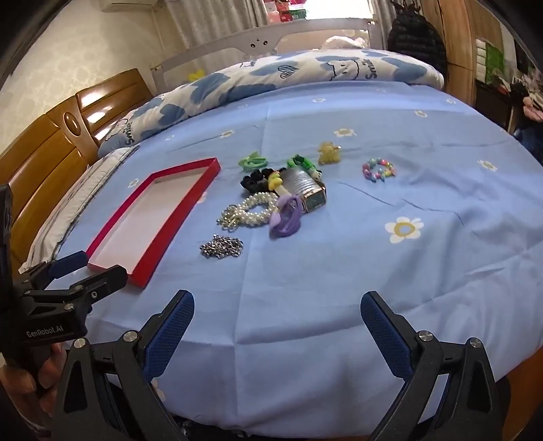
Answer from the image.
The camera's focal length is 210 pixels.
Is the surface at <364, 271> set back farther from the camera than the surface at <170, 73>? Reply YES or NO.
NO
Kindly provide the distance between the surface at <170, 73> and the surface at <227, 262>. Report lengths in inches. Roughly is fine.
77
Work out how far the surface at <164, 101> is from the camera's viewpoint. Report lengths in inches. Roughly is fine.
33
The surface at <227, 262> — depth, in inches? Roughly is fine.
9
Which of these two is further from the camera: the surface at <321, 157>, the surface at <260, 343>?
surface at <321, 157>
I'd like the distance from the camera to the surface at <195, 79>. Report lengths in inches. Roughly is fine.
52
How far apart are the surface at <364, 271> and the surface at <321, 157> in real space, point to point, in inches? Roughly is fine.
9
